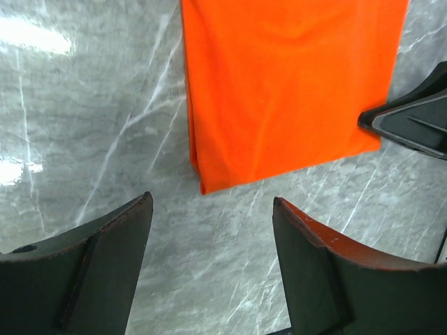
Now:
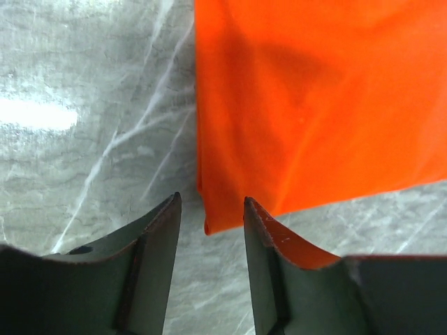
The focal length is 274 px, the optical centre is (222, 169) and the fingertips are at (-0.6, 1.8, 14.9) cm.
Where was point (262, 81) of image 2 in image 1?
[231, 75]
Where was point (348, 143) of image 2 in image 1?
[296, 121]
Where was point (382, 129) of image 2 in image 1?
[317, 110]
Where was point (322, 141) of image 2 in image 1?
[277, 119]
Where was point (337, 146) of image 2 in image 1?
[288, 123]
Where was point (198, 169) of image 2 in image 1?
[190, 146]
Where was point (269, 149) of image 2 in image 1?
[241, 126]
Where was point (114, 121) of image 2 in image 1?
[128, 107]
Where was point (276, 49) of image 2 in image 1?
[240, 51]
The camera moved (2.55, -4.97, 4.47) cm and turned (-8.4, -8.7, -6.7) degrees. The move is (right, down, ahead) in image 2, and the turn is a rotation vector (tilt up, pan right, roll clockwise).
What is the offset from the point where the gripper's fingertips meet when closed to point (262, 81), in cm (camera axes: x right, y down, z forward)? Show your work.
Same point in image 1: (231, 75)
Lens distortion: small
With the camera's turn undone = (231, 75) rotated by (8.4, 8.7, 6.7) degrees = (290, 29)
Parallax in y = 29 - 81 = -52 px
Pixels from centre = 29 - 169 = -140 px
Depth = (focal length * move down - pixels from centre * move ahead) / parallax = (274 * (-4.97) - (-140) * 4.47) / (-52) = (-1361.78 - (-625.8)) / (-52) = -735.98 / (-52) = 14.2 cm
Right of the camera = (x - centre x) * depth / focal length = (262 - 222) * 14.2 / 274 = 2.1 cm
Down from the camera = (y - centre y) * depth / focal length = (81 - 169) * 14.2 / 274 = -4.6 cm
From the fingertips = (right, down, depth) - fingertips = (2.1, -4.6, 14.2) - (-0.6, 1.8, 14.9) = (2.7, -6.4, -0.7) cm
If I closed now, would that point be between the fingertips? no
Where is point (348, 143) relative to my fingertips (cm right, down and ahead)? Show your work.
Same point in image 1: (296, 121)
Lens distortion: small
With the camera's turn undone = (296, 121) rotated by (8.4, 8.7, 6.7) degrees = (355, 87)
Parallax in y = 87 - 143 = -56 px
Pixels from centre = 87 - 169 = -82 px
Depth = (focal length * move down - pixels from centre * move ahead) / parallax = (274 * (-4.97) - (-82) * 4.47) / (-56) = (-1361.78 - (-366.54)) / (-56) = -995.24 / (-56) = 17.8 cm
Right of the camera = (x - centre x) * depth / focal length = (348 - 222) * 17.8 / 274 = 8.2 cm
Down from the camera = (y - centre y) * depth / focal length = (143 - 169) * 17.8 / 274 = -1.7 cm
From the fingertips = (right, down, depth) - fingertips = (8.2, -1.7, 17.8) - (-0.6, 1.8, 14.9) = (8.8, -3.5, 2.9) cm
If I closed now, would that point be between the fingertips? no
